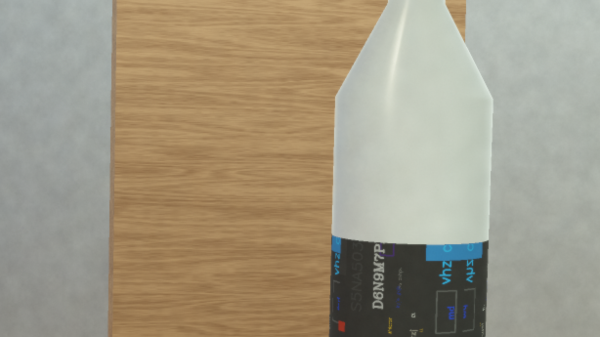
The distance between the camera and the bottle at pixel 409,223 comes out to 0.53 metres.
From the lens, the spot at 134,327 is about 1.82 metres away.
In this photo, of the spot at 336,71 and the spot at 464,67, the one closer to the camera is the spot at 464,67.
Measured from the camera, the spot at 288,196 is 1.88 metres away.
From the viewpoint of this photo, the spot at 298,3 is 1.87 metres away.
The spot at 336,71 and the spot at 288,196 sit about 0.25 metres from each other.
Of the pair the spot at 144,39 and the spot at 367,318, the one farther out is the spot at 144,39.
